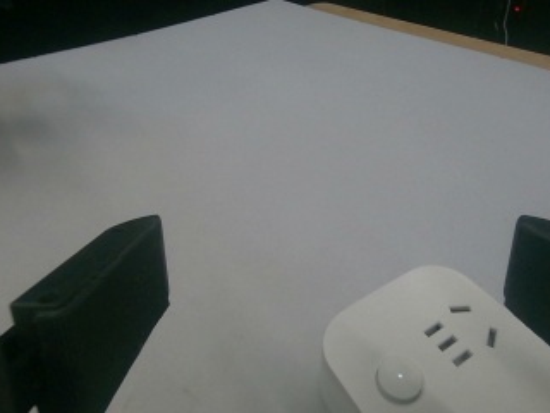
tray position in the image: not found
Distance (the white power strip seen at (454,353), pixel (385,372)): 25 millimetres
